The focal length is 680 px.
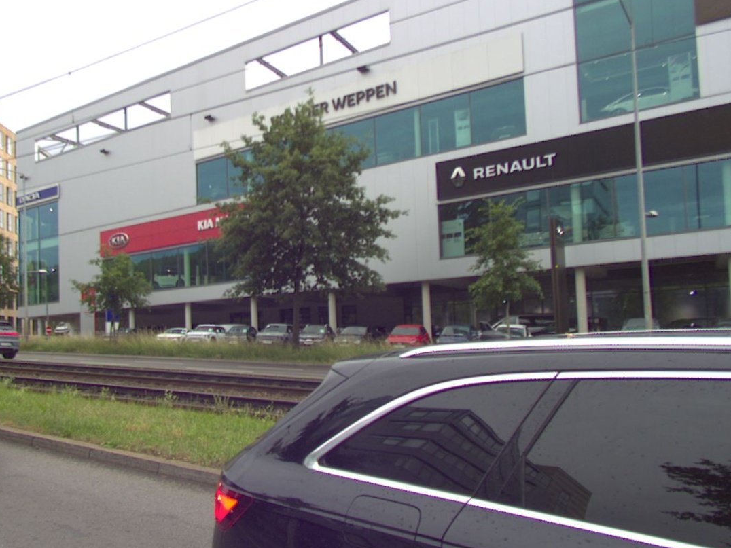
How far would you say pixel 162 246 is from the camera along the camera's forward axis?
47.7 meters

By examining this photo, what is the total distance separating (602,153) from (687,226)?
4796 mm

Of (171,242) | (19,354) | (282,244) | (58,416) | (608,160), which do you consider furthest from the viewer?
(171,242)

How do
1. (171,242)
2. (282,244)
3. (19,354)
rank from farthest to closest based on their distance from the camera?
(171,242) > (282,244) > (19,354)

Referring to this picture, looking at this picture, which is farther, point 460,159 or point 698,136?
point 460,159

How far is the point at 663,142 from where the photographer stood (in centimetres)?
3304

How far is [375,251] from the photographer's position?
3325 centimetres

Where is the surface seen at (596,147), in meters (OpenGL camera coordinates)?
(10.47, 5.68, -34.34)

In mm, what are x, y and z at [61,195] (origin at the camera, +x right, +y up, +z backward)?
(-25559, 6537, -54118)

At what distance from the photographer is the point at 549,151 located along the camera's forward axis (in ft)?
115

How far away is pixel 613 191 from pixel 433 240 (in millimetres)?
8815

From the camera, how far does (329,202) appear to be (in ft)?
92.2

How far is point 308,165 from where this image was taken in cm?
2848

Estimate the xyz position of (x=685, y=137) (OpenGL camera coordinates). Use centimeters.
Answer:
(1354, 568, -3263)

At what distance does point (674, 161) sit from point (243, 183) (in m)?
18.9

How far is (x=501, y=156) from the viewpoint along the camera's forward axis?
36.4 meters

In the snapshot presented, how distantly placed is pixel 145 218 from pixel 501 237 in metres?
31.4

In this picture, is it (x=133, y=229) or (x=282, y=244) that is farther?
(x=133, y=229)

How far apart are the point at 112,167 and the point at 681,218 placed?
38467mm

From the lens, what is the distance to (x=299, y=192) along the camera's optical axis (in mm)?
27349

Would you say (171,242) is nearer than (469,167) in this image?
No

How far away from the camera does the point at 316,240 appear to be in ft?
92.7

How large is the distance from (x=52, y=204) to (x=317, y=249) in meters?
35.9
